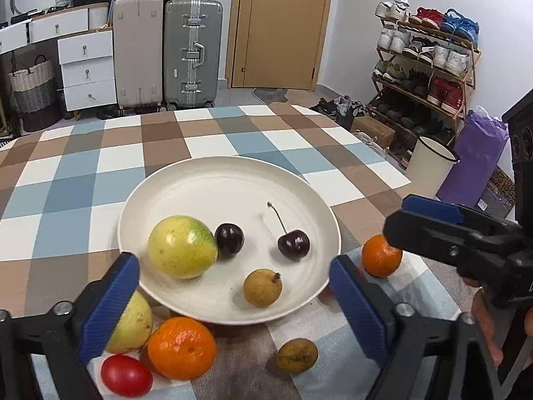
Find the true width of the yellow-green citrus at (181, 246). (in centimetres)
5.2
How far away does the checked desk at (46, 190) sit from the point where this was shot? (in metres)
0.260
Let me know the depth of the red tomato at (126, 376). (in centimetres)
10.7
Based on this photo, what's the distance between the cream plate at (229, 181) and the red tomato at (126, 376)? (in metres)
0.225
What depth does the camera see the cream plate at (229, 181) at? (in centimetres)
29.2
